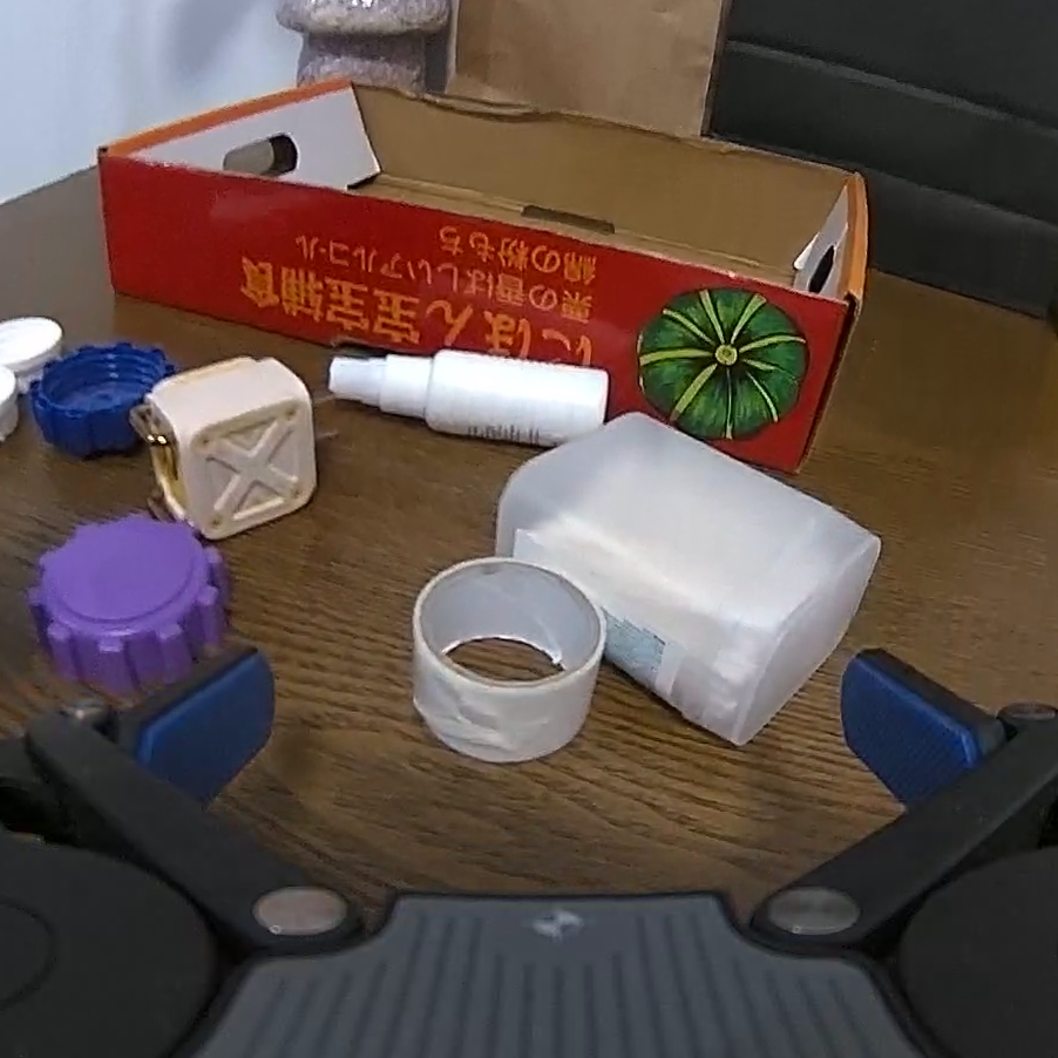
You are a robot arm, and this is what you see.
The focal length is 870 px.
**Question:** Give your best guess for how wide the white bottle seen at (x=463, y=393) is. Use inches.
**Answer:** 1.1 in.

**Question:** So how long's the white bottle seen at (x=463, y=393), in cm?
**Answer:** 9.8 cm.

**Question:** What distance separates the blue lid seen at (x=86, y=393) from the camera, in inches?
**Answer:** 11.1 in.

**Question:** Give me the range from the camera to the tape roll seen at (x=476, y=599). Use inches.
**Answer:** 8.6 in.

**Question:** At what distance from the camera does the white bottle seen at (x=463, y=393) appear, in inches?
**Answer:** 11.7 in.

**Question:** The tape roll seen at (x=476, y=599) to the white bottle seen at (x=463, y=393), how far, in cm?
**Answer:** 9.8 cm.

